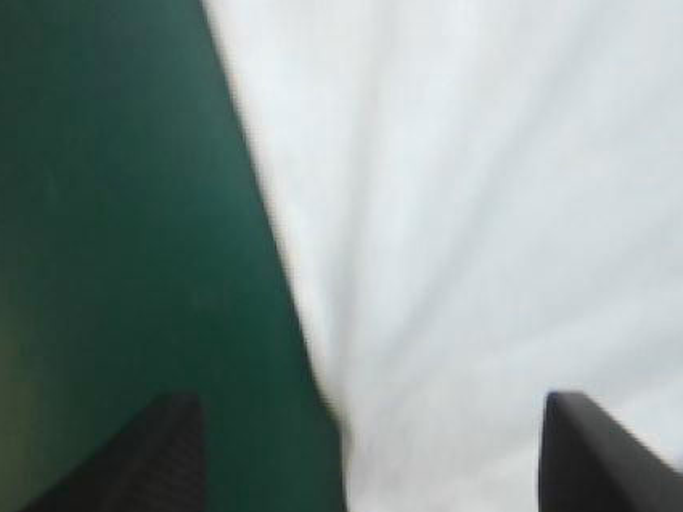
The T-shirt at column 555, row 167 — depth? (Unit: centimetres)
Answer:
22.7
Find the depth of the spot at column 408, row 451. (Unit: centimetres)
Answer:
22.9
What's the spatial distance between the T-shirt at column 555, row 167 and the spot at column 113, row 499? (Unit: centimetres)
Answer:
17.3
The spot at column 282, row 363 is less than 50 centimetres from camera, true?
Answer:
Yes.
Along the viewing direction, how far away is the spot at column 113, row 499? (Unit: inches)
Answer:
3.4
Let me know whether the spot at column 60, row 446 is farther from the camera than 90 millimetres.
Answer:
Yes.
